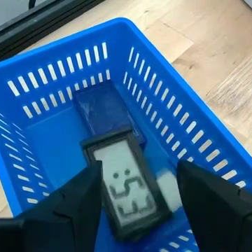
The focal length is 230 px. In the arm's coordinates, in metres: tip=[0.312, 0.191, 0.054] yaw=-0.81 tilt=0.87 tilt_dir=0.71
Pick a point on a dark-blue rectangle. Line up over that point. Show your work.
Dark-blue rectangle: at (103, 108)
Where the gripper would land: (127, 197)
Error right in the picture ≈ -0.018 m
Error up in the picture ≈ 0.062 m
Picture right, in the arm's axes = (cos(yaw), sin(yaw)) = (cos(-0.81), sin(-0.81)) = (0.689, -0.724)
Picture up, in the arm's axes = (-sin(yaw), cos(yaw)) = (0.724, 0.689)
Move = error right * picture right + error up * picture up = -0.018 * (0.689, -0.724) + 0.062 * (0.724, 0.689) = (0.032, 0.056) m
Goal = tip + move = (0.312, 0.191) + (0.032, 0.056) = (0.344, 0.247) m
Length of the move = sqrt(0.032^2 + 0.056^2) = 0.064 m
Lined up before moving (within 0.02 m)? 0.064 >= 0.02, so no
